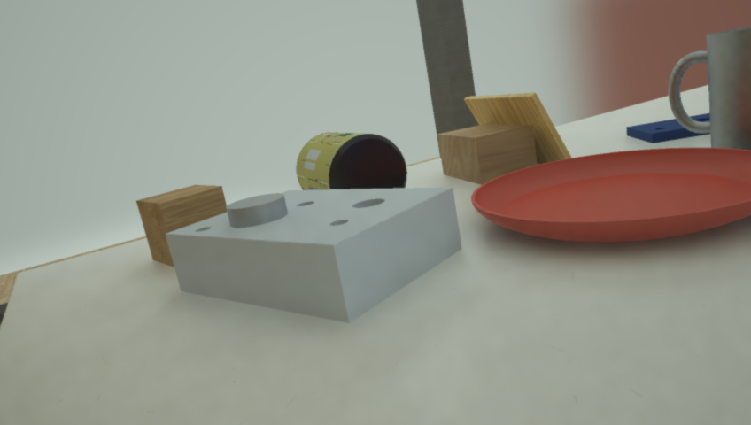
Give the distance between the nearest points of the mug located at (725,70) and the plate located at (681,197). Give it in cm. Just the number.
3.4
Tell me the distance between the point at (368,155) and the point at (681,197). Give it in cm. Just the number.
23.9
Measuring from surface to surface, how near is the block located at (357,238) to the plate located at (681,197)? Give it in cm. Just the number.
1.9
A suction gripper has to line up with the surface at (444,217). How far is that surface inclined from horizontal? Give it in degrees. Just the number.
90
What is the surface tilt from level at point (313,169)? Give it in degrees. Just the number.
73
